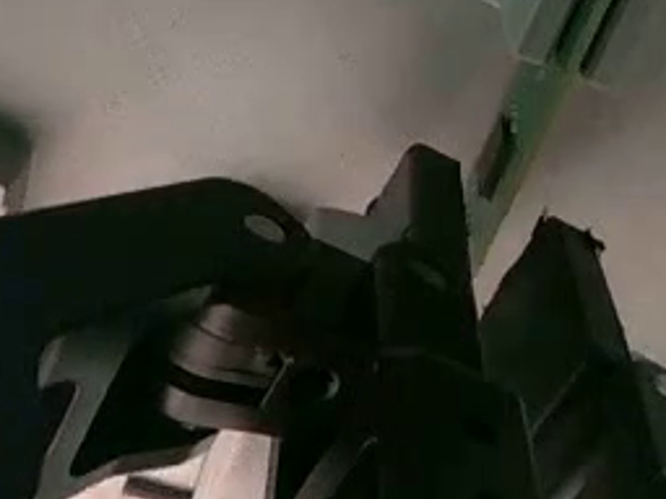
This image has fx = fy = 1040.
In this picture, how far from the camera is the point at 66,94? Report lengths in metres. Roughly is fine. 0.16 metres
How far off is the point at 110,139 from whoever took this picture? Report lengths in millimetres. 167 millimetres
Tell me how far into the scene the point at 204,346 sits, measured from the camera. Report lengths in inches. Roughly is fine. 4 inches
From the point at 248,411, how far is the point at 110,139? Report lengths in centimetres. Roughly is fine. 7 centimetres
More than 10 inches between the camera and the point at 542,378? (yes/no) No
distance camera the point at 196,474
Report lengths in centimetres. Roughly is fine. 19 centimetres
